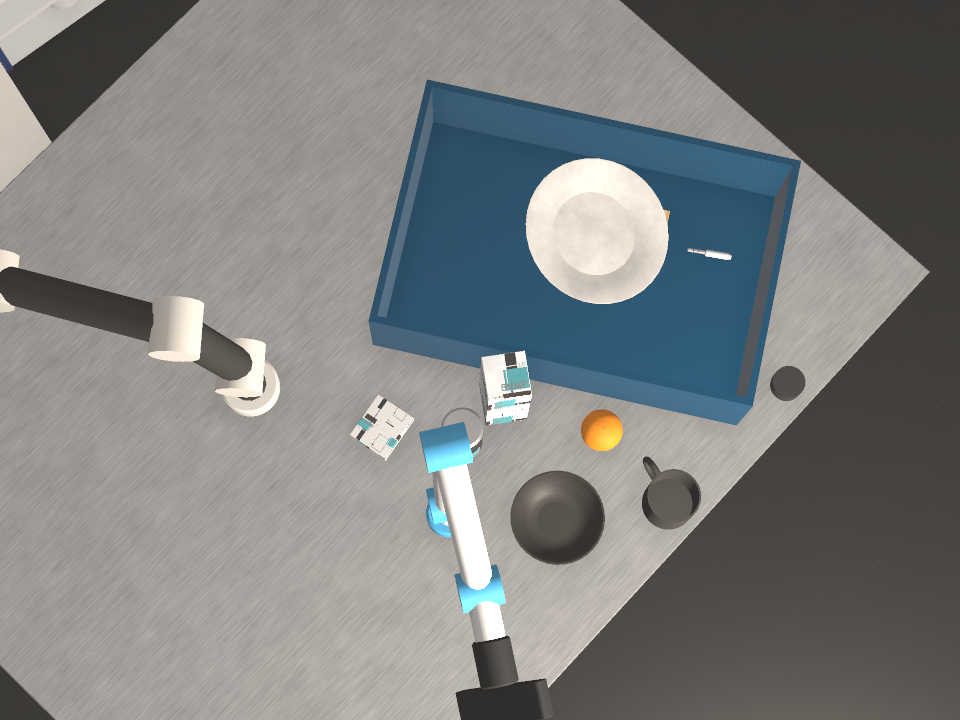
**Question:** Camera distance of pixel (326, 528)? Answer in feet.
**Answer:** 10.0

**Question:** Camera distance of the cap seen at (787, 383)? Answer in feet.
**Answer:** 10.1

**Question:** Camera distance of the mug seen at (669, 496)? Answer in feet.
**Answer:** 10.1

**Question:** Camera distance of the box seen at (505, 387)? Answer in feet.
**Answer:** 9.5

**Question:** Camera distance of pixel (150, 504)? Answer in feet.
**Answer:** 10.0

**Question:** Camera distance of pixel (683, 394)? Answer in feet.
**Answer:** 9.7

**Question:** I want to know how far the mug seen at (669, 496) is from the cap seen at (787, 383). Answer in feet.
**Answer:** 0.9

